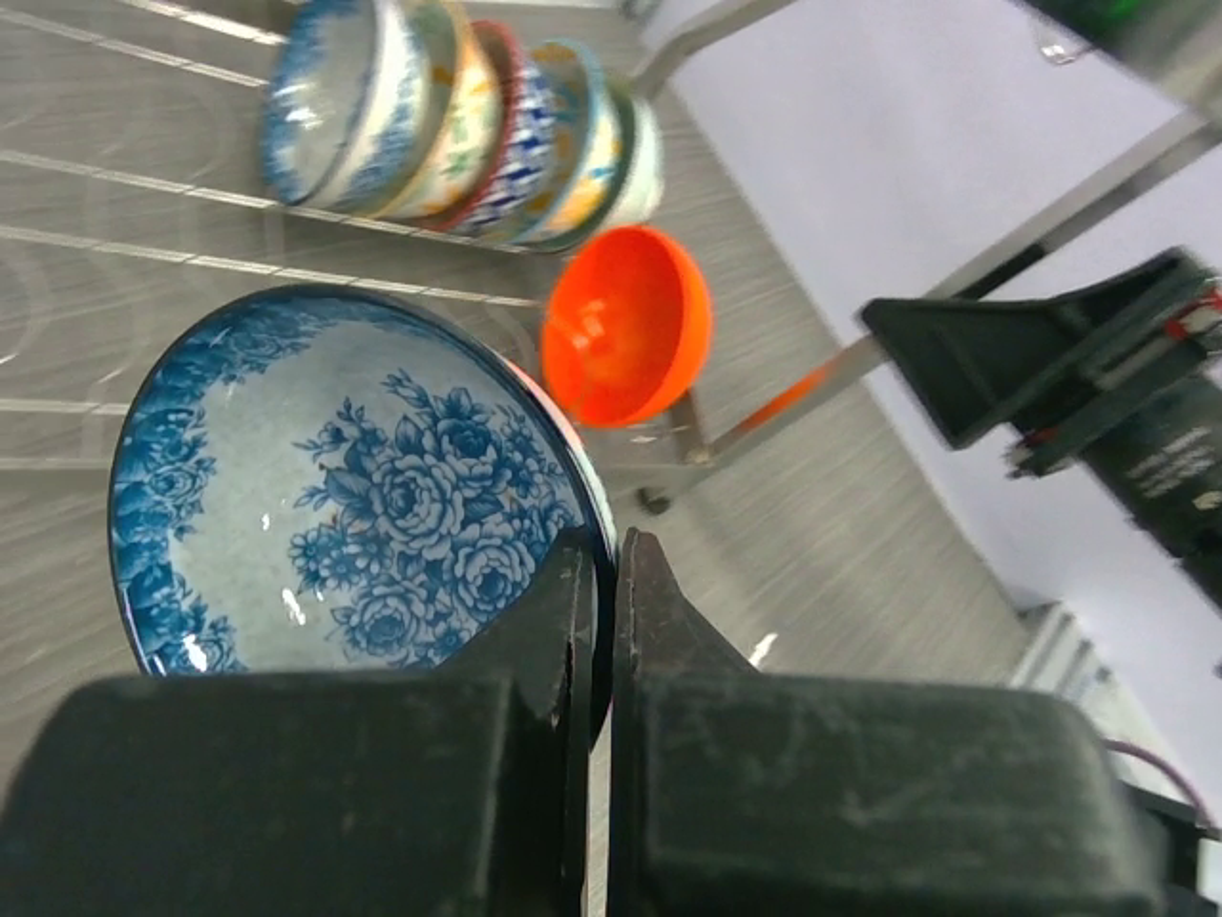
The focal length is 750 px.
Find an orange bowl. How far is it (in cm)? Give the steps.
Location: (631, 306)
Endpoints: (626, 226), (626, 425)
Apparent size = 425 - 226 = 199 px
Real size ≈ 11.2 cm
Distance from the camera = focal length * real size / apparent size = 750 * 11.2 / 199 = 42.2 cm
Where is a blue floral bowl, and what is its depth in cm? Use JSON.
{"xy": [340, 486], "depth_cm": 17.9}
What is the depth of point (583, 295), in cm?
44.0
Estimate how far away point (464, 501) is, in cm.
16.7
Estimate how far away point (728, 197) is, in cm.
68.7
